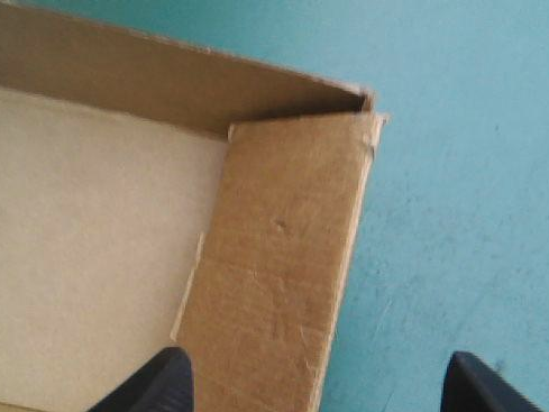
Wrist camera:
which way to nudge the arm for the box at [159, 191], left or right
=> Left for the box at [159, 191].
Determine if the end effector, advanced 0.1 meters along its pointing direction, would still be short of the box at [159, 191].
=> yep
